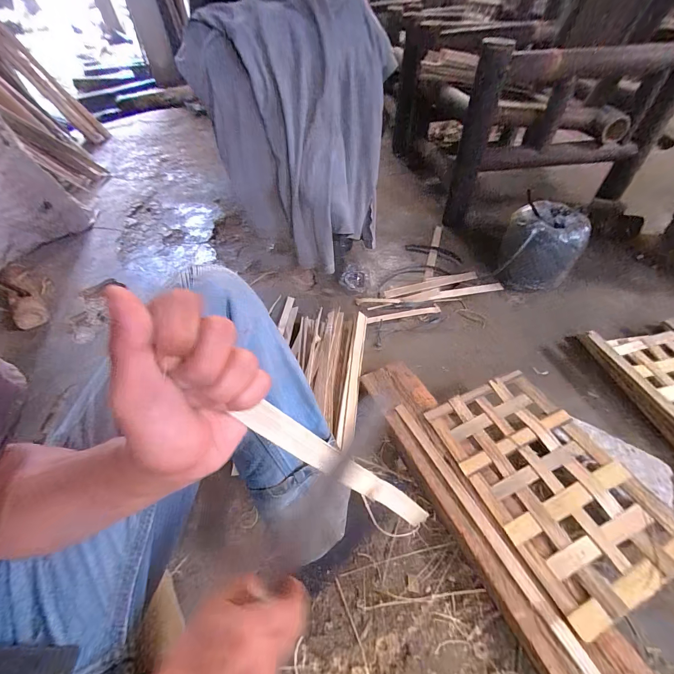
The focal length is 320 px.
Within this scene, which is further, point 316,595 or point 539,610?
point 316,595

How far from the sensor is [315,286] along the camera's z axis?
0.973 metres

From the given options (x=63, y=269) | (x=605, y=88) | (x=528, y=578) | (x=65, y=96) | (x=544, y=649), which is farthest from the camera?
(x=65, y=96)

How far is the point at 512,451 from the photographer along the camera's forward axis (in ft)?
1.816

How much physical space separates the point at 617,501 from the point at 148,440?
655mm

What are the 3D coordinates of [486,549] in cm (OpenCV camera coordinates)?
(22.0, 31.3, 47.0)

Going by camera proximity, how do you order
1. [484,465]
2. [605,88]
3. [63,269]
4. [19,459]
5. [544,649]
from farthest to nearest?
[63,269]
[605,88]
[484,465]
[544,649]
[19,459]

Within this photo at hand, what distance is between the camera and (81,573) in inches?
11.33

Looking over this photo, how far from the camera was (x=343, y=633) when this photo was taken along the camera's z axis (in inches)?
17.96

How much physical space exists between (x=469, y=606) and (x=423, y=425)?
268 millimetres

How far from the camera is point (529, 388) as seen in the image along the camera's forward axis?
629 millimetres

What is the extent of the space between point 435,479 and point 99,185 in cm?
191.2

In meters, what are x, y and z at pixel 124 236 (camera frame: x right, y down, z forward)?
(-0.812, -0.386, 1.220)

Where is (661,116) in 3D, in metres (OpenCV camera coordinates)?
(0.926, -0.628, 0.909)

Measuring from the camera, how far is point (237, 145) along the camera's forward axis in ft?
2.489

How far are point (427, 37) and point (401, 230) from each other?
0.895m

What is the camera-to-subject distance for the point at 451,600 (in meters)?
0.472

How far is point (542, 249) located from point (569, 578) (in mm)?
686

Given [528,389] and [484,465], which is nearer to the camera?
[484,465]

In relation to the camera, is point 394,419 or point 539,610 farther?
point 394,419

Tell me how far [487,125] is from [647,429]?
0.935 m

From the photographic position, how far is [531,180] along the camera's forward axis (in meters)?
1.082

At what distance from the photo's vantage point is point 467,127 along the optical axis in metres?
1.037
